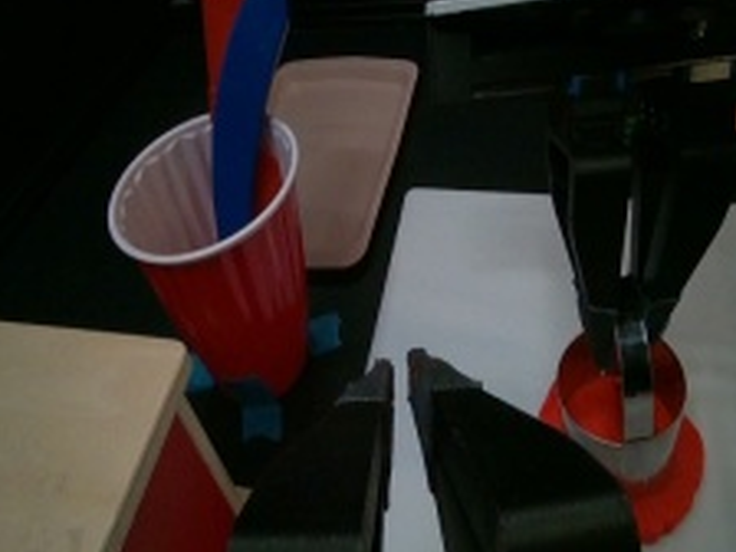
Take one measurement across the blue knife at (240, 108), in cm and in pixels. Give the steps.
Real size ~ 2.6 cm
Edge pixels: (214, 104), (265, 113)
Size in the image = sqrt((265 - 214)**2 + (113 - 104)**2) = 52 px
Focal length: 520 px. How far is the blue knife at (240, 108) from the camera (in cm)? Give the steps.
Distance from the camera = focal length * real size / size in the image = 520 * 2.6 / 52 = 26.0 cm
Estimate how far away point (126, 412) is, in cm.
17.9
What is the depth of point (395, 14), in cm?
53.4
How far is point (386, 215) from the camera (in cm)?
37.5
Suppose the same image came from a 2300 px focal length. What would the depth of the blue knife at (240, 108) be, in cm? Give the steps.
Distance from the camera = focal length * real size / size in the image = 2300 * 2.6 / 52 = 115.0 cm
